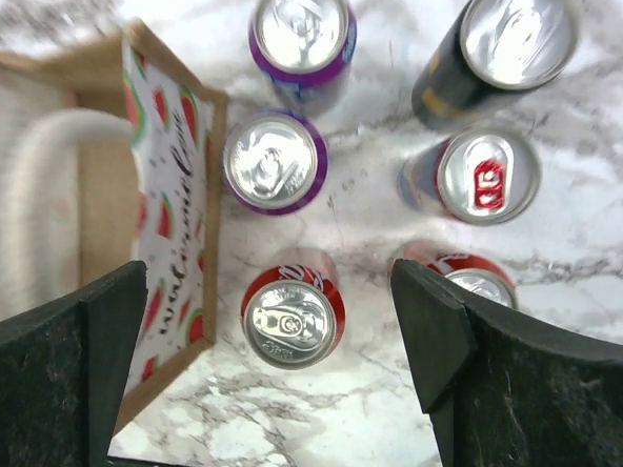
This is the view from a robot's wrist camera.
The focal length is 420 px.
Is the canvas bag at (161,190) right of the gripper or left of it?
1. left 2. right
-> 1.
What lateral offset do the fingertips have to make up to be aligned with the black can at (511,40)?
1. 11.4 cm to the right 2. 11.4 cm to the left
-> 1.
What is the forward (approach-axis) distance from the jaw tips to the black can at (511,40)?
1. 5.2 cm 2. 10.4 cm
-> 2.
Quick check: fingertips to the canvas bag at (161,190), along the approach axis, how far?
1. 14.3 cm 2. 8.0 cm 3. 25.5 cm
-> 2.
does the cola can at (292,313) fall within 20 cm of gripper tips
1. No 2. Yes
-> 2.
